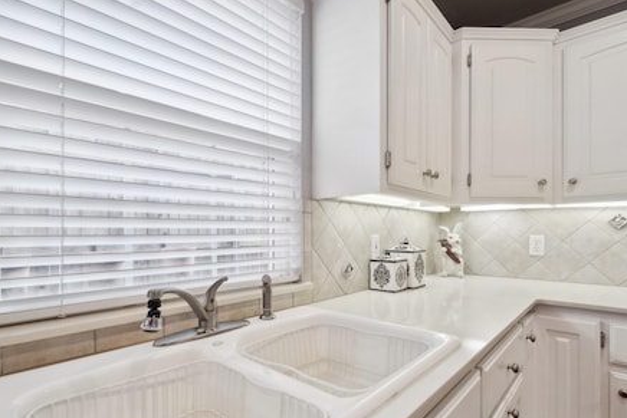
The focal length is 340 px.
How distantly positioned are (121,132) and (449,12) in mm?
2160

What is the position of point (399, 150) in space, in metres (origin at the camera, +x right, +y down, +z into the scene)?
(0.33, -0.22, 1.35)

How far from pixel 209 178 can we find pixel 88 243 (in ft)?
1.27

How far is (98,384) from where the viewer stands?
659 mm

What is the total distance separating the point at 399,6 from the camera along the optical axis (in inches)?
54.1

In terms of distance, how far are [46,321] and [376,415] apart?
0.76m

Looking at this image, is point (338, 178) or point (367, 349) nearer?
point (367, 349)

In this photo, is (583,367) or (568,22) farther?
(568,22)

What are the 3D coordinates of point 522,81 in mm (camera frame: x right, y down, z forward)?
(1069, -644, 1828)

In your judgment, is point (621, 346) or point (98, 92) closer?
point (98, 92)

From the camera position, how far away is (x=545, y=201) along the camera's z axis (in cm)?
177

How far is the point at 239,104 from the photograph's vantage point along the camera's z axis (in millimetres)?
1209

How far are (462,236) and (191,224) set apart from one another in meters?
1.83

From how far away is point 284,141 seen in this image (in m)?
1.36

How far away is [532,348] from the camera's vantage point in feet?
4.51

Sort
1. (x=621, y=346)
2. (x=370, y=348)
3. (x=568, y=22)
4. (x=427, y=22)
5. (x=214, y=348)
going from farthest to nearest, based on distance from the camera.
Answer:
(x=568, y=22) → (x=427, y=22) → (x=621, y=346) → (x=370, y=348) → (x=214, y=348)

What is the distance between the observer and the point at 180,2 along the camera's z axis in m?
1.06

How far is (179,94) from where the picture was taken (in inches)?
40.6

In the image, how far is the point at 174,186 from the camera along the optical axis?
101 cm

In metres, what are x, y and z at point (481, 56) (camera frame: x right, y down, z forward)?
(0.86, -0.77, 1.84)

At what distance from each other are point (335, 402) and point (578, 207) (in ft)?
6.47

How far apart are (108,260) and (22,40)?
52 cm

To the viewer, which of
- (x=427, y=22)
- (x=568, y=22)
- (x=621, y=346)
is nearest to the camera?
(x=621, y=346)
